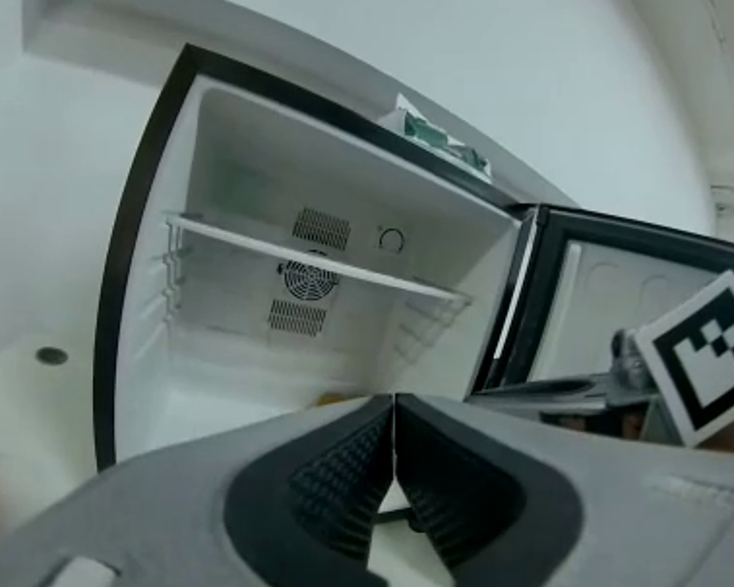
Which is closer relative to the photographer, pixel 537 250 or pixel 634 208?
pixel 537 250

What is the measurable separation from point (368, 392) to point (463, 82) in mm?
692

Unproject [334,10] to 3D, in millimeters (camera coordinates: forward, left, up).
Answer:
(394, 76, 516)

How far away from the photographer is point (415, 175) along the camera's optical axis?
0.272 m

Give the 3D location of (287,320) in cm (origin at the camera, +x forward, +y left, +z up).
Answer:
(46.9, 12.7, -4.5)

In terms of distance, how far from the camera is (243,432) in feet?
0.271

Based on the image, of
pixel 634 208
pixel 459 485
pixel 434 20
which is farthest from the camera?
pixel 634 208

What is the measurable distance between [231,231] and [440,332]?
13.29 inches

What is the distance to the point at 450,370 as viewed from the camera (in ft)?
1.278

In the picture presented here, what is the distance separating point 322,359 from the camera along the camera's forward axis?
509 mm

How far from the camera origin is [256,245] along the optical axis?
0.268 meters

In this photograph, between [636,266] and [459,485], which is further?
[636,266]

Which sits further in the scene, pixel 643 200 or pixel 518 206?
pixel 643 200

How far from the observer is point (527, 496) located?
50 mm

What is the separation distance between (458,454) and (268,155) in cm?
36.4

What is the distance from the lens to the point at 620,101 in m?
0.809

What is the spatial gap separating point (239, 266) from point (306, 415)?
1.226 feet

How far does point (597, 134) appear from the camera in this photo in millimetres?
762

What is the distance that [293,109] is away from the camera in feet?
0.691

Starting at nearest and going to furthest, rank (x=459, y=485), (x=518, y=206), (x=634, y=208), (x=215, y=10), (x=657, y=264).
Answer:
(x=459, y=485)
(x=657, y=264)
(x=518, y=206)
(x=215, y=10)
(x=634, y=208)

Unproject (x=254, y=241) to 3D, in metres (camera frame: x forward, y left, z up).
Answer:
(0.278, 0.111, 0.050)

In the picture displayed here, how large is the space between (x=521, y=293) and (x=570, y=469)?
0.933 ft

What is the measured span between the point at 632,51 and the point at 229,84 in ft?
6.165
